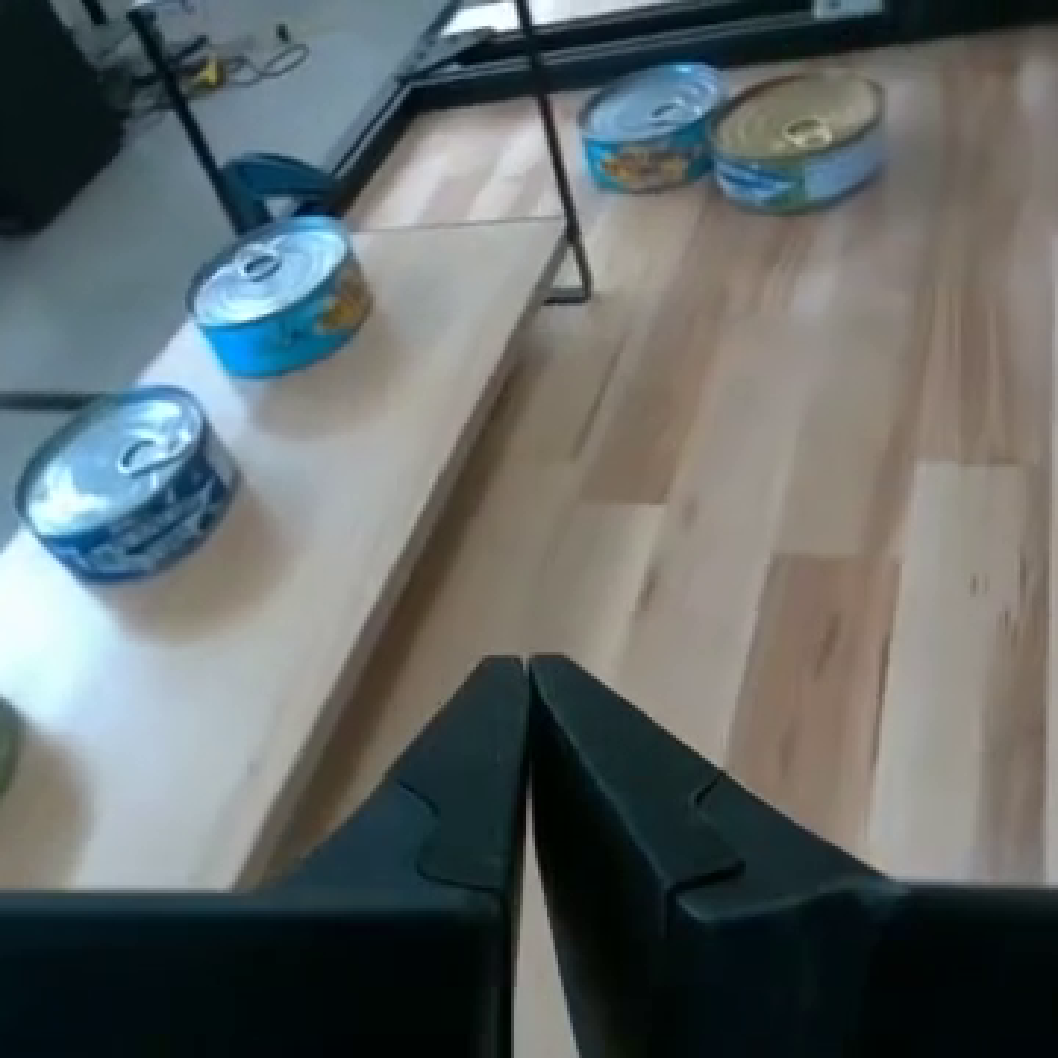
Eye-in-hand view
[INFO] width (the blue-labelled albacore tuna tin at x=130, y=480): 8 cm
[INFO] viewer distance to the blue-labelled albacore tuna tin at x=130, y=480: 37 cm
[INFO] width across the gold-lidded can at x=797, y=133: 8 cm
[INFO] depth of the gold-lidded can at x=797, y=133: 48 cm
[INFO] the blue-labelled albacore tuna tin at x=130, y=480–the gold-lidded can at x=797, y=133 distance: 37 cm
